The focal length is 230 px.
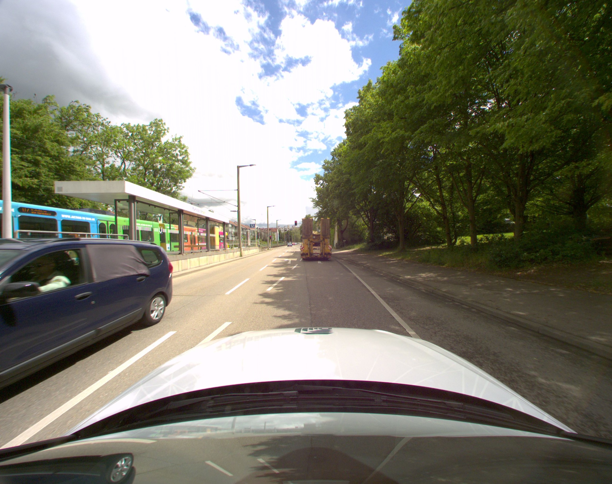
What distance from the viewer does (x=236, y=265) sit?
53.1 feet

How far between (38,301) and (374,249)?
83.1 ft

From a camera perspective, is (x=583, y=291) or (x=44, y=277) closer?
(x=44, y=277)

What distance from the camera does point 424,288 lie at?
24.0ft

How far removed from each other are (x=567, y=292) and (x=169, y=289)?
9066 millimetres

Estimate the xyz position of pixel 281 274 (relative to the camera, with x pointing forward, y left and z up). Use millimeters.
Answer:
(11184, 1412, -1647)

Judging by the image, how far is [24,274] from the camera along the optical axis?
3494mm

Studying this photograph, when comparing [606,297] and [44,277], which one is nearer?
[44,277]

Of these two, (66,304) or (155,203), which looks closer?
(66,304)

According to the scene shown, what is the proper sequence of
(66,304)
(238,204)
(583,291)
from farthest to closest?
(238,204), (583,291), (66,304)

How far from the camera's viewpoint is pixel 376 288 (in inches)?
296

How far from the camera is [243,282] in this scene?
8.95 meters

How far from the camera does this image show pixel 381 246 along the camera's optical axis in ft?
84.1

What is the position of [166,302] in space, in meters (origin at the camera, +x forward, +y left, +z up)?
(4.83, 3.04, -1.29)

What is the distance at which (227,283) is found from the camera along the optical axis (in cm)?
881

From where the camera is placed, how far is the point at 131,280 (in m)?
3.81

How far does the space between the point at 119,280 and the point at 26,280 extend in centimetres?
120

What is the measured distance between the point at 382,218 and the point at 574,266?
63.4 ft

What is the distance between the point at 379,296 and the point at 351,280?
8.97ft

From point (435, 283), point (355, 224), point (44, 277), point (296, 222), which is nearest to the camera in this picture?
point (44, 277)

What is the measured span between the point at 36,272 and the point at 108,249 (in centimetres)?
95

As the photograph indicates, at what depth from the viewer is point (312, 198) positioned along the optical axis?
132 ft

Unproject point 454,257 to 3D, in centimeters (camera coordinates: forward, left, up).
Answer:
(1076, -677, -80)
